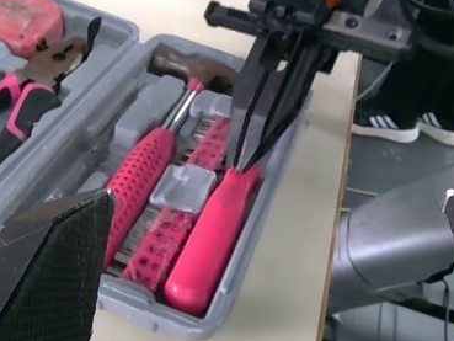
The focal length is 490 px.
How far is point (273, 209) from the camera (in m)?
0.275
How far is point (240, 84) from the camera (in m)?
0.247
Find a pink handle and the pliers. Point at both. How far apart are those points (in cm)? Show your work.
Pink handle: at (192, 282), depth ≈ 21.1 cm
Pliers: at (28, 89), depth ≈ 27.9 cm
Offset in the image plane ≈ 13.9 cm
Depth offset = 27.9 − 21.1 = 6.8 cm
Total distance = √(offset in the image plane² + depth offset²) = √(13.9² + 6.8²) = 15.5 cm
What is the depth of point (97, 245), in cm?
9.1
